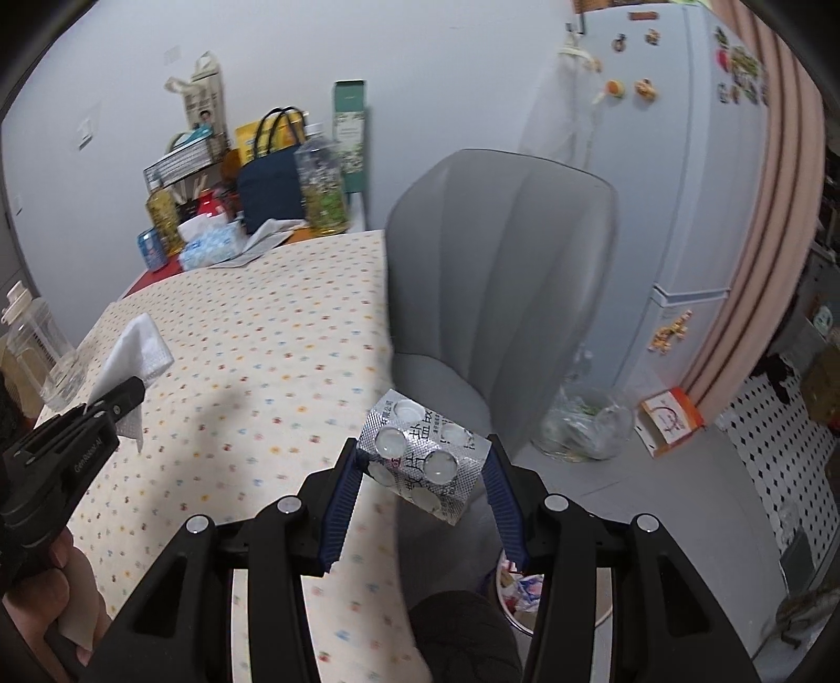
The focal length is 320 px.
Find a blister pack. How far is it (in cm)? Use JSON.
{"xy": [425, 454], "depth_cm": 10.7}
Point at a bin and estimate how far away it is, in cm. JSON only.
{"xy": [517, 588], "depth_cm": 57.1}
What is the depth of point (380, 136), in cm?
81.6
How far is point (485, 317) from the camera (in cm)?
60.1
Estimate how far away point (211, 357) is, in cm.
34.6
